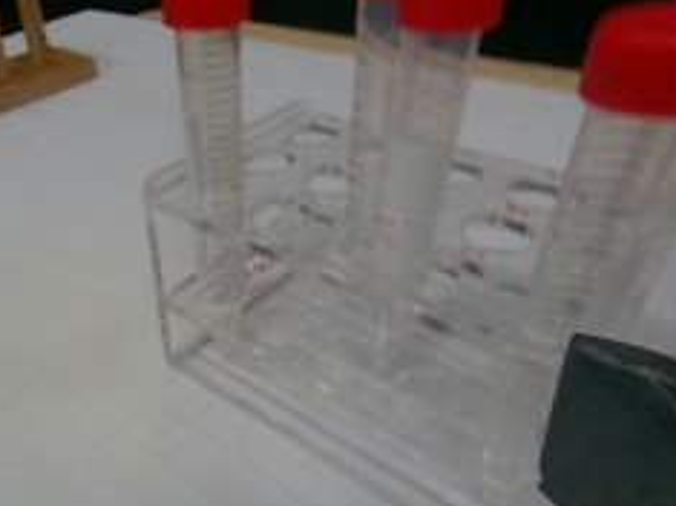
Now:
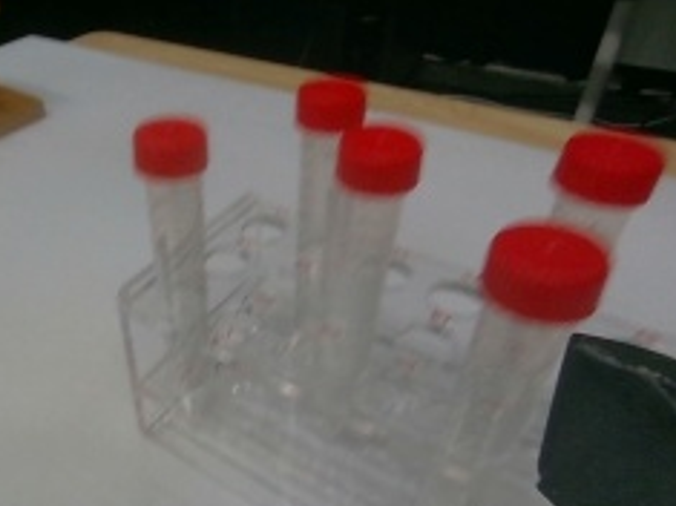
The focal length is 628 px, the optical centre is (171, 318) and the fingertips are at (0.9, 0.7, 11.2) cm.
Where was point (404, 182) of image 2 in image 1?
[480, 15]
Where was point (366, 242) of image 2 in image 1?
[433, 95]
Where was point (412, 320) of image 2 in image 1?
[483, 217]
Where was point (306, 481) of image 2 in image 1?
[349, 409]
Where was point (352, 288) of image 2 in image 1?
[414, 161]
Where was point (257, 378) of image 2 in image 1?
[300, 289]
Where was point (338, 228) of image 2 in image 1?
[397, 88]
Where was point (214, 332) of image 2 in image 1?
[253, 236]
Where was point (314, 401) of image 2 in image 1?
[365, 308]
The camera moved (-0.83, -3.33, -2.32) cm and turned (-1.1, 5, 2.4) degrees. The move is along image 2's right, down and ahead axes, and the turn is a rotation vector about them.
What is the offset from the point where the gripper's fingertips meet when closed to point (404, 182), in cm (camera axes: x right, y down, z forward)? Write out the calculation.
Match in image 1: (480, 15)
Lens distortion: small
With the camera's turn undone = (480, 15) rotated by (1.1, -5, -2.4) degrees = (405, 0)
Parallax in y = 0 - 182 = -182 px
Pixels from centre = 0 - 318 = -318 px
Depth = (focal length · move down - pixels from centre · move ahead) / parallax = (628 · (-3.33) - (-318) · (-2.32)) / (-182) = (-2091.24 - 737.76) / (-182) = -2829 / (-182) = 15.5 cm
Right of the camera = (x - centre x) · depth / focal length = (404 - 171) · 15.5 / 628 = 5.8 cm
Down from the camera = (y - centre y) · depth / focal length = (182 - 318) · 15.5 / 628 = -3.4 cm
From the fingertips = (right, down, depth) - fingertips = (5.8, -3.4, 15.5) - (0.9, 0.7, 11.2) = (4.9, -4.1, 4.3) cm
If I closed now, would that point be between the fingertips? no
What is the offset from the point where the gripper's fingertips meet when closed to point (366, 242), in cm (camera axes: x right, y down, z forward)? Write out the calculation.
Match in image 1: (433, 95)
Lens distortion: small
With the camera's turn undone = (433, 95) rotated by (1.1, -5, -2.4) degrees = (363, 79)
Parallax in y = 79 - 242 = -163 px
Pixels from centre = 79 - 318 = -239 px
Depth = (focal length · move down - pixels from centre · move ahead) / parallax = (628 · (-3.33) - (-239) · (-2.32)) / (-163) = (-2091.24 - 554.48) / (-163) = -2645.72 / (-163) = 16.2 cm
Right of the camera = (x - centre x) · depth / focal length = (366 - 171) · 16.2 / 628 = 5.0 cm
Down from the camera = (y - centre y) · depth / focal length = (242 - 318) · 16.2 / 628 = -2.0 cm
From the fingertips = (right, down, depth) - fingertips = (5.0, -2.0, 16.2) - (0.9, 0.7, 11.2) = (4.1, -2.7, 5.0) cm
If I closed now, would that point be between the fingertips? no
